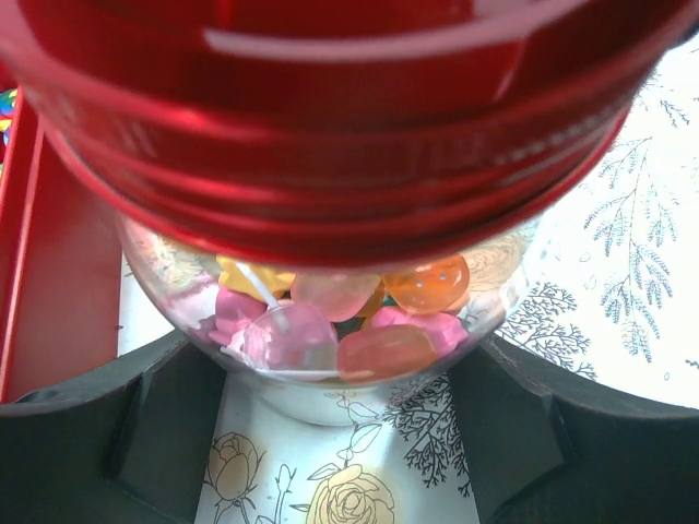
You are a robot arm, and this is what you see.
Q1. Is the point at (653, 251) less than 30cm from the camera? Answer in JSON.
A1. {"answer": true}

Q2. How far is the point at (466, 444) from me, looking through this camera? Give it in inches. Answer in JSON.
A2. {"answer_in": 1.2}

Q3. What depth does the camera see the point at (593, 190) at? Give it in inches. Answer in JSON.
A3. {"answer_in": 7.0}

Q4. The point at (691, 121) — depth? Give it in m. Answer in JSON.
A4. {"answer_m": 0.196}

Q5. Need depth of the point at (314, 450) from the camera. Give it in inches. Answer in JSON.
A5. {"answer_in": 5.3}

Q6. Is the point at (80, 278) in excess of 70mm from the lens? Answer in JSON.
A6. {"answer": true}

